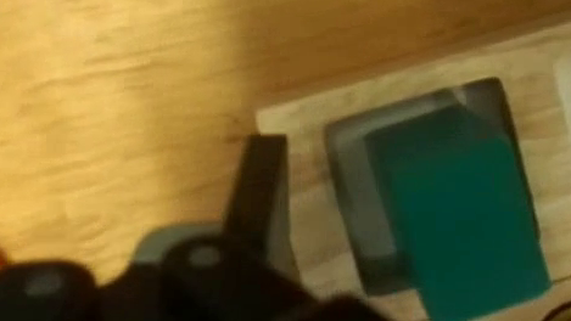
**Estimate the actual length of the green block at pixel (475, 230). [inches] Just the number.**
1.6

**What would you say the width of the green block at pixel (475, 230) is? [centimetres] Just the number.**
2.5

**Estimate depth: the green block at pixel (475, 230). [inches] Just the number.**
6.4

